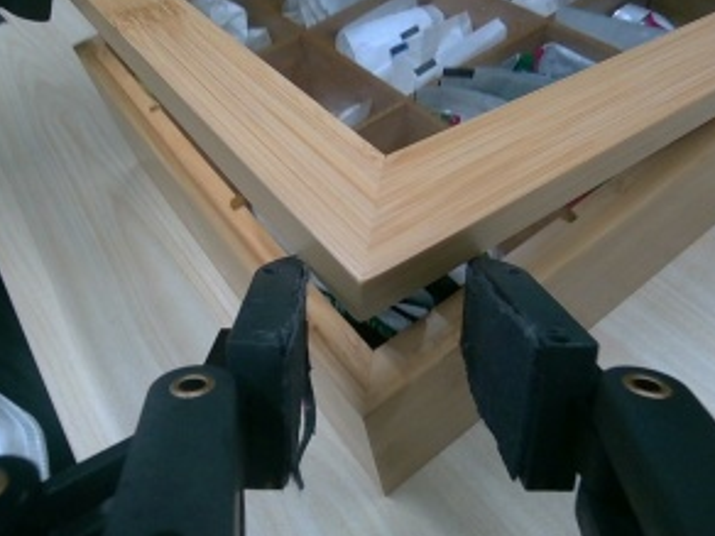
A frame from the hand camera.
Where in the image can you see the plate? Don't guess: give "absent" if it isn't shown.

absent

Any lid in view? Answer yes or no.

yes

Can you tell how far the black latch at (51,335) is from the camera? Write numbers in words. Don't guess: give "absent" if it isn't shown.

absent

